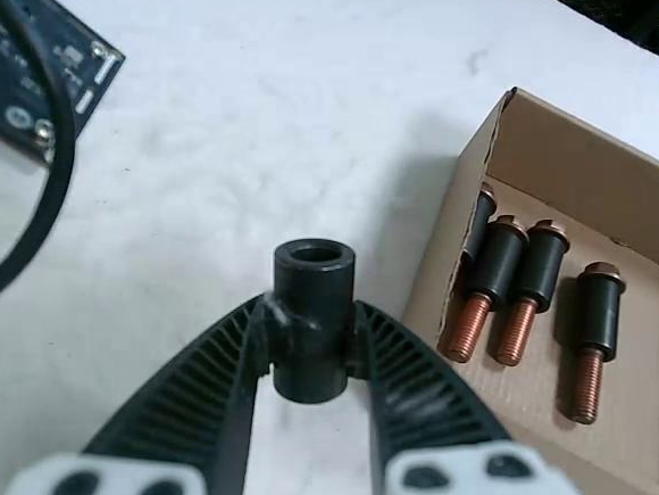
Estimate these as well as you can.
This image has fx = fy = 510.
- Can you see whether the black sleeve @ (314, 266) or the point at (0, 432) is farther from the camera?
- The point at (0, 432) is farther.
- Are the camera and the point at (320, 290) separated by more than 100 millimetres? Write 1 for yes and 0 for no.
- 1
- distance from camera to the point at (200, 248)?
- Roughly 20.0 centimetres.
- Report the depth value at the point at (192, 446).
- 8.5 centimetres or so.
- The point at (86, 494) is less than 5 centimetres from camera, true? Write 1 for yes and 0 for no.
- 0
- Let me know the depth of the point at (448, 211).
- Around 22.1 centimetres.
